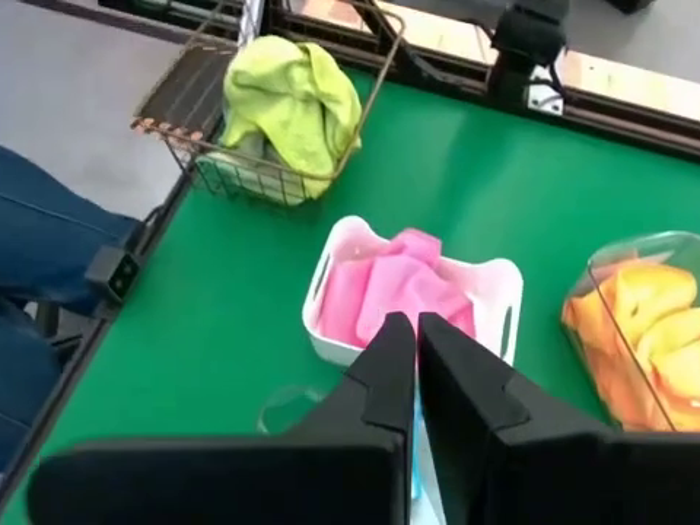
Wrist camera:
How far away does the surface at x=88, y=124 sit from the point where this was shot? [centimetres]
174.6
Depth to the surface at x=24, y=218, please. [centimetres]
66.5
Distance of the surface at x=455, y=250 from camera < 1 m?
Yes.
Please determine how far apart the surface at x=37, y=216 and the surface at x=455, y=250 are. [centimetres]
57.3
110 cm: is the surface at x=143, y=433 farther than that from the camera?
No.
